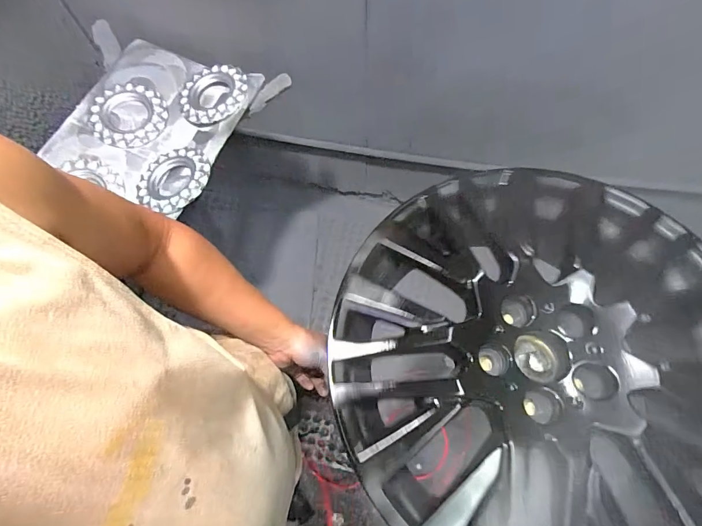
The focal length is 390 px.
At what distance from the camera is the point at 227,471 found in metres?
0.313

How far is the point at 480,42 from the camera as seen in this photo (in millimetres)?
843

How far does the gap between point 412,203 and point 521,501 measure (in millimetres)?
356

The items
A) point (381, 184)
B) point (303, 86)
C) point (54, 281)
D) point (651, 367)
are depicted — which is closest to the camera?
point (54, 281)

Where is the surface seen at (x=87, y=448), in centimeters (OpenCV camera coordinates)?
(-14.0, 9.8, 20.5)

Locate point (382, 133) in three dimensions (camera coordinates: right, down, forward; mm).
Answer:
(100, -412, 1239)

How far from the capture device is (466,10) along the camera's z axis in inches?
30.19

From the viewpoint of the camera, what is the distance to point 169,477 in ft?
0.841

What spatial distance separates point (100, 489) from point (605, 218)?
59.4 cm

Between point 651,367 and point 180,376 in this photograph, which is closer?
point 180,376

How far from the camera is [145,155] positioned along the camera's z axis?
2.857 feet

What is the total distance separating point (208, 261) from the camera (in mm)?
482

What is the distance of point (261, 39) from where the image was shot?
108.6cm

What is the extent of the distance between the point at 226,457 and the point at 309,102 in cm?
112.8

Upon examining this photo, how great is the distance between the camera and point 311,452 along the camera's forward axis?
1.282 metres

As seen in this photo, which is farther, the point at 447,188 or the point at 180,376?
the point at 447,188

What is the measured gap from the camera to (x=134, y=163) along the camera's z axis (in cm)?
86.2

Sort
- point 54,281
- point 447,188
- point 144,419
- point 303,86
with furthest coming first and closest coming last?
point 303,86 → point 447,188 → point 144,419 → point 54,281

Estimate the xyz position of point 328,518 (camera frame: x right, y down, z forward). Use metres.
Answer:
(-0.070, 0.797, 1.210)

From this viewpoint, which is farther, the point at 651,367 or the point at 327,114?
the point at 327,114

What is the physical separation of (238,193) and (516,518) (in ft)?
4.971

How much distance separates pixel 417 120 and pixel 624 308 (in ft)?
2.752

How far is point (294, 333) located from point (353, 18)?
0.756 meters
